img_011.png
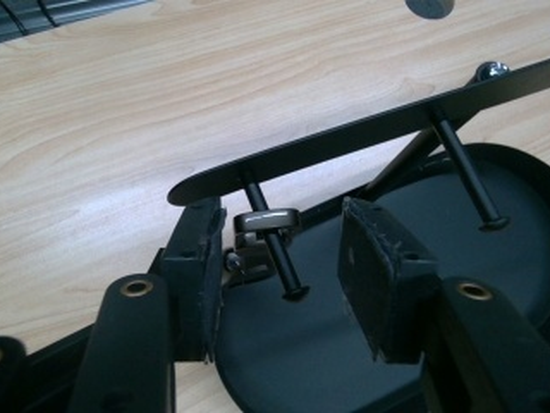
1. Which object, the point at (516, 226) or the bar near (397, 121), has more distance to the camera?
Farther: the point at (516, 226)
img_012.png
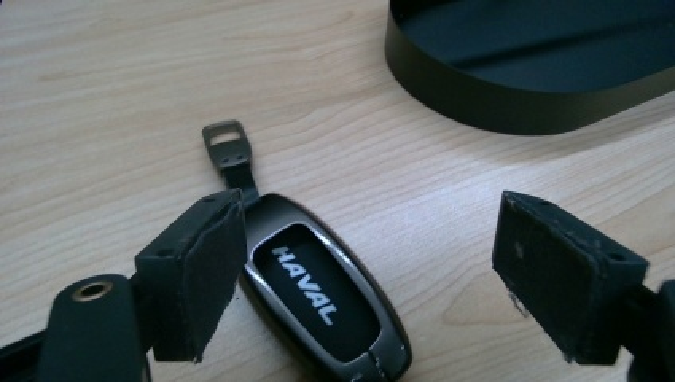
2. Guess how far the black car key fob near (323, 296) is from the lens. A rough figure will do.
About 12 cm.
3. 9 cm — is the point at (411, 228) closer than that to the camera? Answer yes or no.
no
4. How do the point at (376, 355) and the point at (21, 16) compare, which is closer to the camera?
The point at (376, 355) is in front.
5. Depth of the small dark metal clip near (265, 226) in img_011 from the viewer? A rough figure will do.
The camera is 11 cm from the small dark metal clip near (265, 226) in img_011.
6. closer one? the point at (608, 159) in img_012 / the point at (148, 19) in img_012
The point at (608, 159) in img_012 sits closer.
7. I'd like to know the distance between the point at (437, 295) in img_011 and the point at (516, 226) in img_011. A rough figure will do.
About 30 cm apart.
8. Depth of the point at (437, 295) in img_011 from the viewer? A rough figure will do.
Estimated at 7 cm.
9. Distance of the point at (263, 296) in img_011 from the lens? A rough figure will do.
Roughly 28 cm from the viewpoint.
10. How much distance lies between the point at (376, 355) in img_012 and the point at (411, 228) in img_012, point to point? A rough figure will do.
Just about 6 cm.
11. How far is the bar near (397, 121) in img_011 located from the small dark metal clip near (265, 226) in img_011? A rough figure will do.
It comes to 5 cm.
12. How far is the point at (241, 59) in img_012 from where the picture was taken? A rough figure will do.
Maybe 23 cm.
